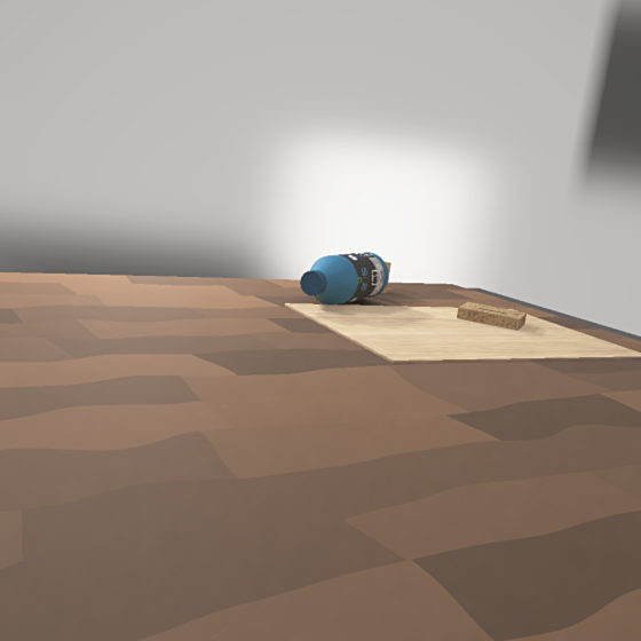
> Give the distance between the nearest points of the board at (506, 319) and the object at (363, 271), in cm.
10.4 cm
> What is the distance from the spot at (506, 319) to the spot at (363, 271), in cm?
18.9 cm
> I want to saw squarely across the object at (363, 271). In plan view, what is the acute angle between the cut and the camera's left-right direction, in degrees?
29°
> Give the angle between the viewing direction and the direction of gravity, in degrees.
78°
